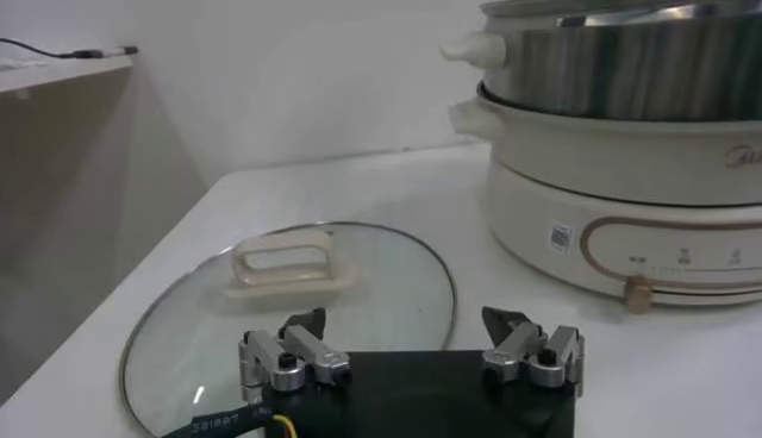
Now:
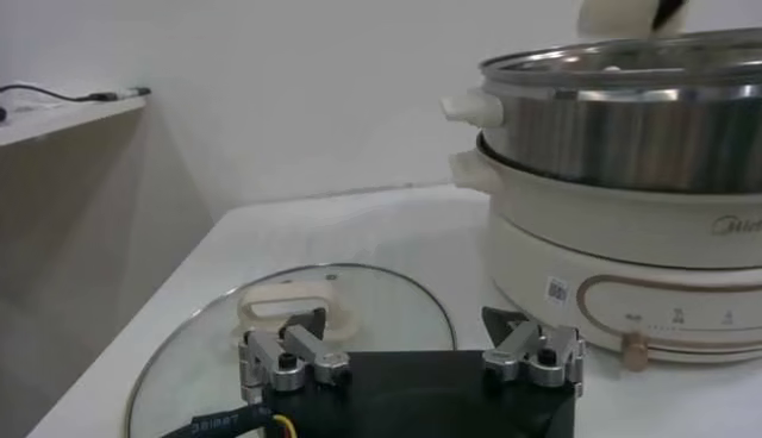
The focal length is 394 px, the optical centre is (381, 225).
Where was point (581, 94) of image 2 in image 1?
[589, 19]
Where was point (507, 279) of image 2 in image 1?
[508, 229]
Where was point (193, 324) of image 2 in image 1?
[188, 279]
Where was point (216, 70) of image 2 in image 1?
[205, 27]
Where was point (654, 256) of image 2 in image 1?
[661, 194]
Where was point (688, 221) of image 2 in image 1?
[699, 154]
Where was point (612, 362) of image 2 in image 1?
[615, 306]
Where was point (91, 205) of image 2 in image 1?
[82, 171]
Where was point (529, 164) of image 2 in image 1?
[532, 103]
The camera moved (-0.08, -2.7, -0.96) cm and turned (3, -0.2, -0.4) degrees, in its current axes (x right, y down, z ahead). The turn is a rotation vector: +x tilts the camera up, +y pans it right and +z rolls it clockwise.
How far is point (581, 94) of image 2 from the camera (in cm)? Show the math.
Same point in image 1: (589, 19)
Lens distortion: small
With the camera's turn undone = (589, 19) rotated by (-3, 0.2, 0.4) degrees = (587, 46)
Shift in y = 46 - 94 = -48 px
Pixels from centre = 46 - 225 = -179 px
Depth = (focal length * move down - pixels from centre * move ahead) / shift = (394 * (-2.7) - (-179) * (-0.96)) / (-48) = (-1063.8 - 171.84) / (-48) = -1235.64 / (-48) = 25.7 cm
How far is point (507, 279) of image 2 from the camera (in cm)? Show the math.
Same point in image 1: (508, 229)
Lens distortion: small
With the camera's turn undone = (508, 229) rotated by (-3, 0.2, 0.4) degrees = (510, 251)
Shift in y = 251 - 279 = -28 px
Pixels from centre = 251 - 225 = 26 px
Depth = (focal length * move down - pixels from centre * move ahead) / shift = (394 * (-2.7) - 26 * (-0.96)) / (-28) = (-1063.8 - (-24.96)) / (-28) = -1038.84 / (-28) = 37.1 cm
